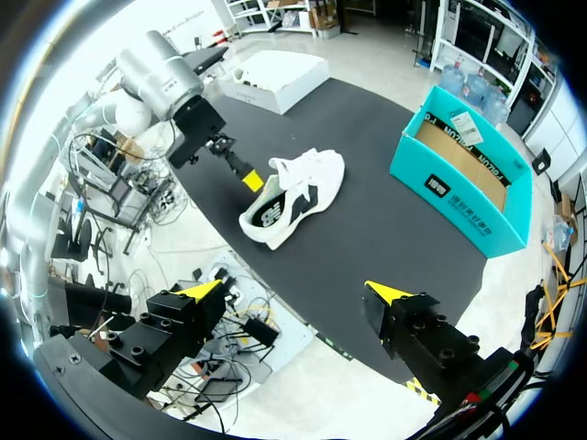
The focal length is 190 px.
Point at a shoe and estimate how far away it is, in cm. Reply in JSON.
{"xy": [304, 187], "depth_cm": 40.3}
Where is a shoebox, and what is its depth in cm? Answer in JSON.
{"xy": [453, 159], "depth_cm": 42.5}
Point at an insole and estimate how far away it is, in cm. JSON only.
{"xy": [268, 214], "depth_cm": 44.0}
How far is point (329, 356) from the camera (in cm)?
95.9
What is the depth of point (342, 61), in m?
1.877
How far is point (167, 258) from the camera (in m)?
1.419
